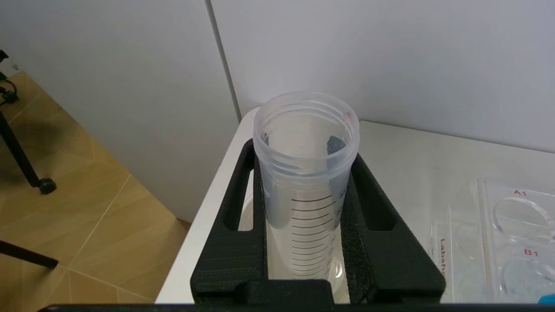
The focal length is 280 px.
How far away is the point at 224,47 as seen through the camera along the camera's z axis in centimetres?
29.2

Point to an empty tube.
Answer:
(306,173)

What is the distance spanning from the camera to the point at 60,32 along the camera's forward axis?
36.4cm

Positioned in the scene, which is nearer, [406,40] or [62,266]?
[406,40]

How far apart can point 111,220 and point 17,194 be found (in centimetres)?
52.0

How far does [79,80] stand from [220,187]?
351 mm

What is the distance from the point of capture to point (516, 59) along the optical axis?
0.695ft

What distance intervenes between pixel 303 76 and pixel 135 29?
0.643ft

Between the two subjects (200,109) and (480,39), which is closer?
(480,39)

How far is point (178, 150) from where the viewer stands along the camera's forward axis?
1.826 ft

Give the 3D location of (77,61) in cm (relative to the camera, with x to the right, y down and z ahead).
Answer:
(-29.0, -13.6, 40.8)

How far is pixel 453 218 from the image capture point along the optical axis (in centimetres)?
19.6

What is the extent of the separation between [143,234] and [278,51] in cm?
104.0

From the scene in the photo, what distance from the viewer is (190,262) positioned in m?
0.242

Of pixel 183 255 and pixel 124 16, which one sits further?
pixel 124 16

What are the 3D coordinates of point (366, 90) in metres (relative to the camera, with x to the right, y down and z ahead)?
(0.092, -0.064, 0.280)

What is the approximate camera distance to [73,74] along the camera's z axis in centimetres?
44.4

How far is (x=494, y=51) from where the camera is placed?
21.2cm
